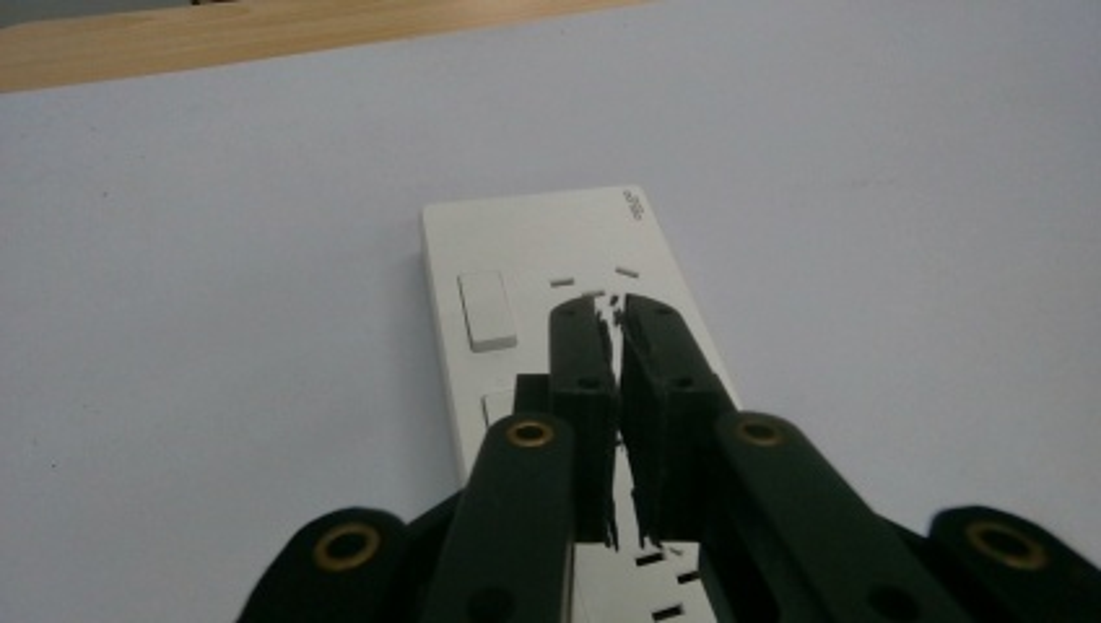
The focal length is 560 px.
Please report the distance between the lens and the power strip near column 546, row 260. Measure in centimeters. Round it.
19cm.
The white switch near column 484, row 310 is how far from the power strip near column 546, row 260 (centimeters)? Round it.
3cm.
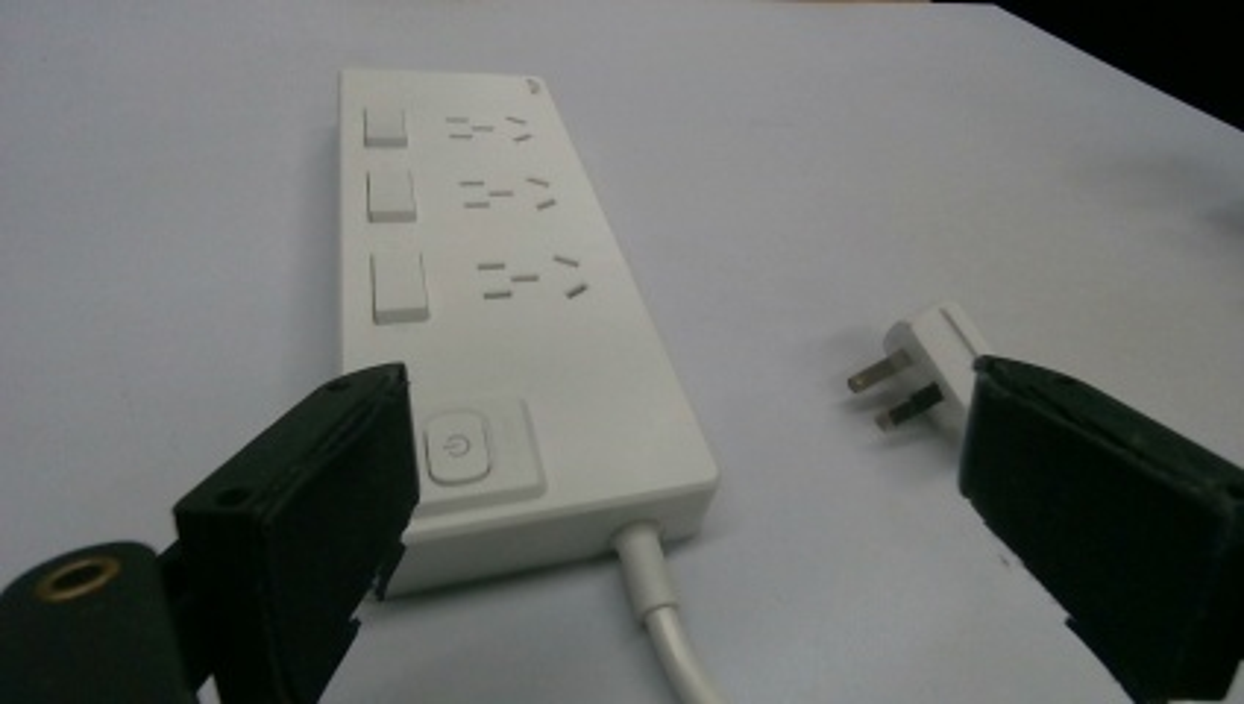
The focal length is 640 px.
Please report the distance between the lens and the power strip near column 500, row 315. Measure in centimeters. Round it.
18cm.
